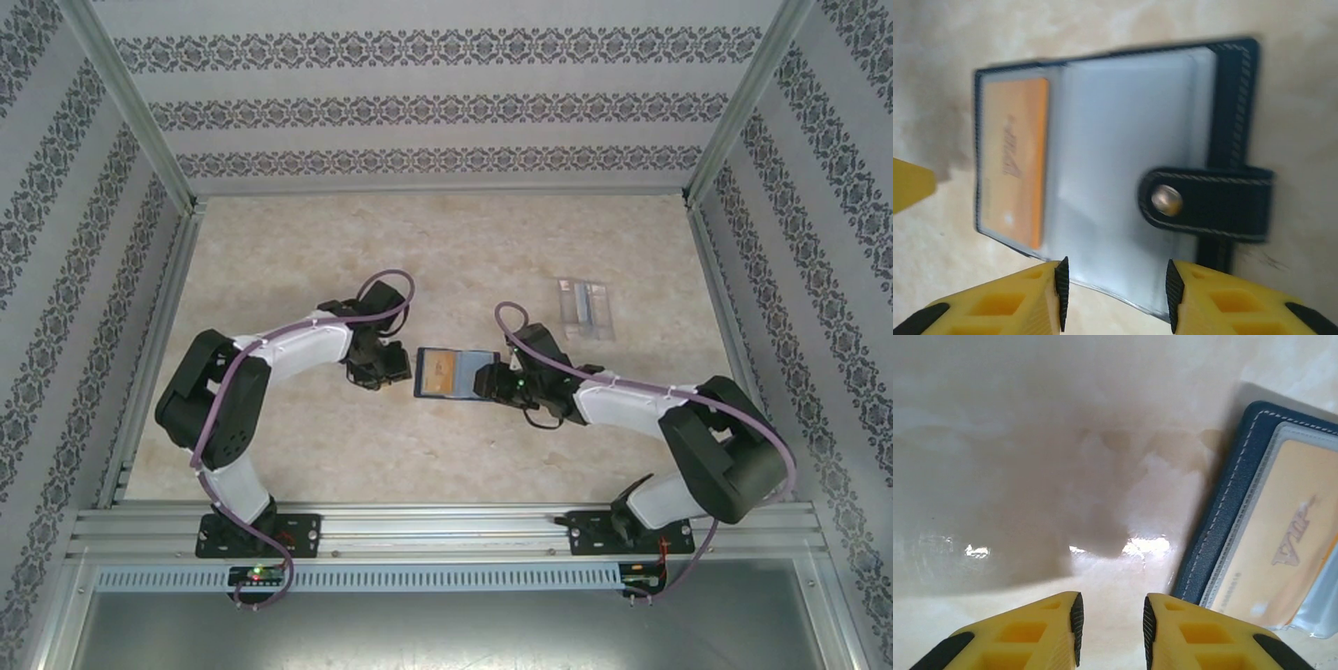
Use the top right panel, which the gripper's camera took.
How far is the pale grey-blue sleeve at pixel 1123,154 from my fingertips in inches?
~1.8 inches
